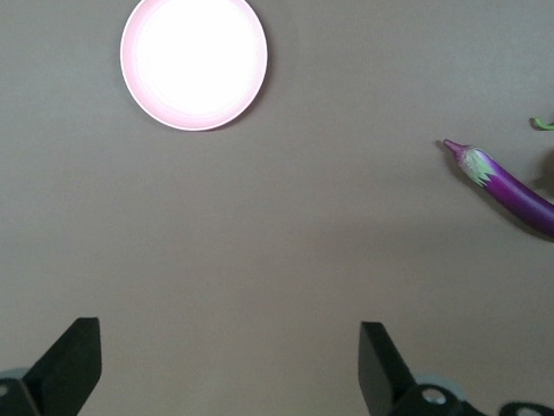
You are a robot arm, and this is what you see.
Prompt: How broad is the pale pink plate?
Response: 7.9in

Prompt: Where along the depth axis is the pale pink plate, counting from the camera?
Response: 23.8in

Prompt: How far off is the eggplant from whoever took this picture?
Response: 23.1in

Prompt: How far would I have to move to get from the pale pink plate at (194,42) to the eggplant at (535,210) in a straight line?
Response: 20.3in

